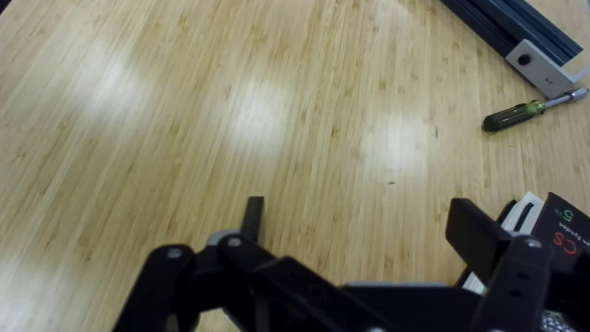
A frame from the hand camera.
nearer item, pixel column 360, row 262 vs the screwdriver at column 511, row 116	Pixel column 360, row 262
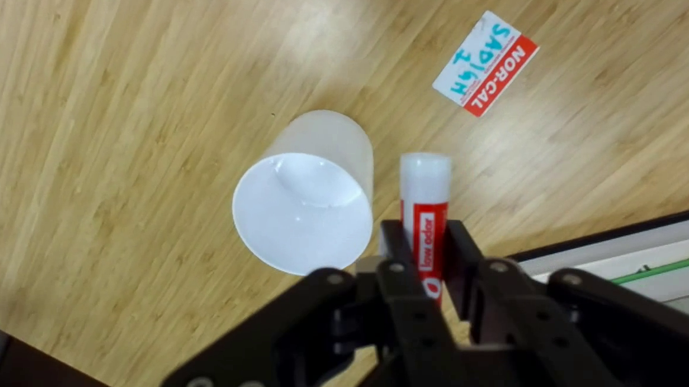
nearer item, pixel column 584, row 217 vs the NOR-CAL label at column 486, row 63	The NOR-CAL label at column 486, row 63
